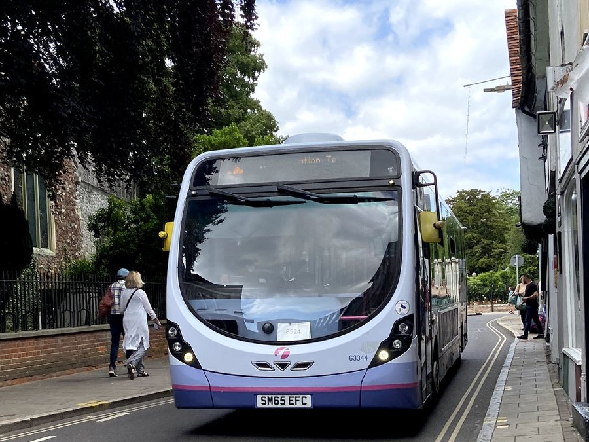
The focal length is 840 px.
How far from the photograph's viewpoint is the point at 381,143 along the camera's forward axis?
8.90 meters

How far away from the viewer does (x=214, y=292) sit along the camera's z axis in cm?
844

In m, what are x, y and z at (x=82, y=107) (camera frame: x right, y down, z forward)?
(-3.46, -1.86, 13.71)

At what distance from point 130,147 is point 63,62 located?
1842 millimetres

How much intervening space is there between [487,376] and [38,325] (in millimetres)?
7821

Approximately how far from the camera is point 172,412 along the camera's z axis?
10.5 m

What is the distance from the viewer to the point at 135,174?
595 inches

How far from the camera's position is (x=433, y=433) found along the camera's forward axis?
865cm

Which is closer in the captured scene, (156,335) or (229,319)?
(229,319)

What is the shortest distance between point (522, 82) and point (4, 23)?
12865 mm

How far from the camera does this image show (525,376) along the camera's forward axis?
13639mm

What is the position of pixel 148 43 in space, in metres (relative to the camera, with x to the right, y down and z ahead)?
(-2.63, -3.19, 15.13)

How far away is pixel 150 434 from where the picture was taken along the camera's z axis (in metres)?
8.74

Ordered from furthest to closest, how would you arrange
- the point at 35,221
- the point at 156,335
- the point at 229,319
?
the point at 35,221 > the point at 156,335 > the point at 229,319

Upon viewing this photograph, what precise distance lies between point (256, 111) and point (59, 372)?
102 ft

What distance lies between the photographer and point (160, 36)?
15.4m

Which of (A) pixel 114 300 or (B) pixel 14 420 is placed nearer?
(B) pixel 14 420

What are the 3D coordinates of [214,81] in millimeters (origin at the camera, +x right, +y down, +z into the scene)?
(-1508, -2621, 15854)

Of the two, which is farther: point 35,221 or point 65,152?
point 35,221

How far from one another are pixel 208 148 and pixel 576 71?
17976mm

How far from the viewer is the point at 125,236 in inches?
870

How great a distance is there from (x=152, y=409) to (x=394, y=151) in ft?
15.7

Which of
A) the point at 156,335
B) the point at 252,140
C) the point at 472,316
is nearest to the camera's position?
the point at 156,335
